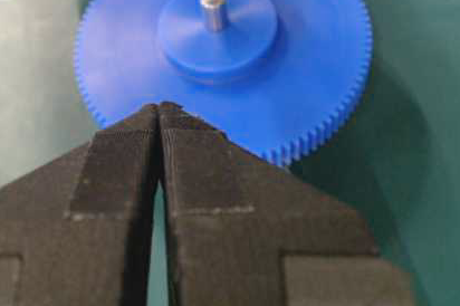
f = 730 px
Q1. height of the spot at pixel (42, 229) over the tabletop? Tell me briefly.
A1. The spot at pixel (42, 229) is 10.6 inches above the tabletop.

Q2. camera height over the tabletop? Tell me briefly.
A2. The lens's height over the tabletop is 13.2 inches.

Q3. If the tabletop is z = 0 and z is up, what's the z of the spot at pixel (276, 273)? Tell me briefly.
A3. Relative to the tabletop, the height of the spot at pixel (276, 273) is 10.6 inches.

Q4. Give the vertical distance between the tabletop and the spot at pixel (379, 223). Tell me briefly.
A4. Measured up from the tabletop, the spot at pixel (379, 223) is at 0.0 inches.

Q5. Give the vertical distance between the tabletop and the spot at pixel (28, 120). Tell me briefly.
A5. Relative to the tabletop, the height of the spot at pixel (28, 120) is 0.0 inches.

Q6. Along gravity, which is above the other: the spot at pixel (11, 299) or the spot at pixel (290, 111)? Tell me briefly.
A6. The one that's higher is the spot at pixel (11, 299).

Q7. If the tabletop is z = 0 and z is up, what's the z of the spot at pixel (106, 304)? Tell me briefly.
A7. The spot at pixel (106, 304) is 10.7 inches above the tabletop.

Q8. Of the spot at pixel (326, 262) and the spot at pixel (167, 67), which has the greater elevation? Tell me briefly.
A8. The one that's higher is the spot at pixel (326, 262).

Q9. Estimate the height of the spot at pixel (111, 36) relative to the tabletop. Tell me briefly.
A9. Relative to the tabletop, the height of the spot at pixel (111, 36) is 2.2 inches.

